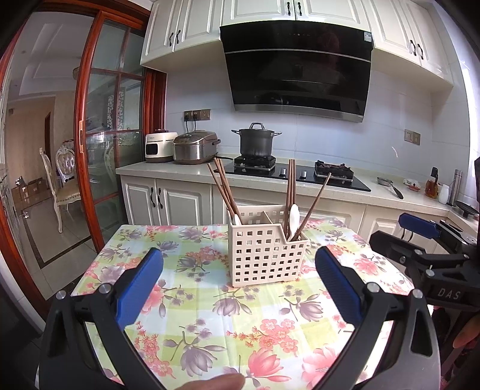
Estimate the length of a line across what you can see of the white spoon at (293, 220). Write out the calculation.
Real size ≈ 6.1 cm
Edges: (293, 234), (295, 203)
Size in the image = √((295 − 293)² + (234 − 203)²) = 31 px
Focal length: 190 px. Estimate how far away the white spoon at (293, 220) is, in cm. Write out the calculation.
Distance = focal length × real size ÷ size in the image = 190 × 6.1 ÷ 31 = 37.4 cm
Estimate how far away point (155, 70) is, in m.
1.309
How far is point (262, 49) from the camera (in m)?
0.829
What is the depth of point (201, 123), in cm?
142.8
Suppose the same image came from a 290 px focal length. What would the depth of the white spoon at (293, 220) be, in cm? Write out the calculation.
Distance = focal length × real size ÷ size in the image = 290 × 6.1 ÷ 31 = 57.1 cm
